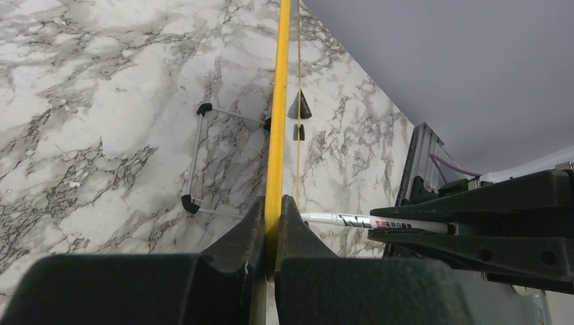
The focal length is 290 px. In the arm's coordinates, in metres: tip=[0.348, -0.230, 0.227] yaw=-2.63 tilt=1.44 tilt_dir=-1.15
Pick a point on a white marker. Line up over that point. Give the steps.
White marker: pixel (340, 219)
Where the gripper would land: (169, 274)
Offset right in the image ≈ 0.081 m
Offset up in the image ≈ 0.020 m
Image right, in the arm's axes = (cos(yaw), sin(yaw)) = (cos(-2.63), sin(-2.63)) = (-0.872, -0.490)
Image up, in the arm's axes = (-sin(yaw), cos(yaw)) = (0.490, -0.872)
Move = offset right × image right + offset up × image up = 0.081 × (-0.872, -0.490) + 0.020 × (0.490, -0.872) = (-0.061, -0.057) m
New position = tip + move = (0.348, -0.230) + (-0.061, -0.057) = (0.287, -0.287) m
Length of the move = √((-0.061)² + (-0.057)²) = 0.083 m
Already lined up (within 0.02 m)? 0.083 ≥ 0.02, so no
